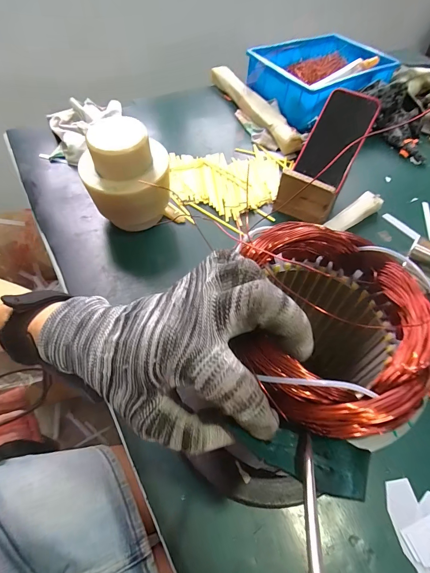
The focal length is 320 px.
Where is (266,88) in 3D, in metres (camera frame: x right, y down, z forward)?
(0.106, -0.408, 0.653)

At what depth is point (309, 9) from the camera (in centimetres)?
133.9

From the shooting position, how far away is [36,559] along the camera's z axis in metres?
0.36

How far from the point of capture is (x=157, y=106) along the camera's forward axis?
71.6cm

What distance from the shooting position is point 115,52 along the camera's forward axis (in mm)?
1209

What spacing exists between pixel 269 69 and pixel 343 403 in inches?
26.16

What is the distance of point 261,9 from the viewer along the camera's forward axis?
4.244 feet

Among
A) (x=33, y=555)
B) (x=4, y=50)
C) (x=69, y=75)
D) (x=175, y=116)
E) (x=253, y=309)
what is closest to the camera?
(x=253, y=309)

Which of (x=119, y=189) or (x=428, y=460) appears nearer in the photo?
(x=428, y=460)

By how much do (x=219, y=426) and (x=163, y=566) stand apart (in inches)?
16.72

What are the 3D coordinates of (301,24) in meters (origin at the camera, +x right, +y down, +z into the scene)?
(0.382, -1.153, 1.393)

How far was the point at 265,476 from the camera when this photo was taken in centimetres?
27.6

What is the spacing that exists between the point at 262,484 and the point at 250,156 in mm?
506

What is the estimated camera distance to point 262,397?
154 millimetres

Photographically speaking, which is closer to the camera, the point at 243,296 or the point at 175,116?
the point at 243,296

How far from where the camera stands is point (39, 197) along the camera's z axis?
0.48 metres

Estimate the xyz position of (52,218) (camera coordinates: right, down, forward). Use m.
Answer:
(-0.234, -0.098, 0.456)

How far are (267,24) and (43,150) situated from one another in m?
1.32

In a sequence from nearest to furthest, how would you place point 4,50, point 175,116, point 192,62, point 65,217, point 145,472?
point 145,472 → point 65,217 → point 175,116 → point 4,50 → point 192,62

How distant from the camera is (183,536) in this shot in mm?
263

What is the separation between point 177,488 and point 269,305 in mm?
225

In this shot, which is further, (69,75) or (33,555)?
(69,75)
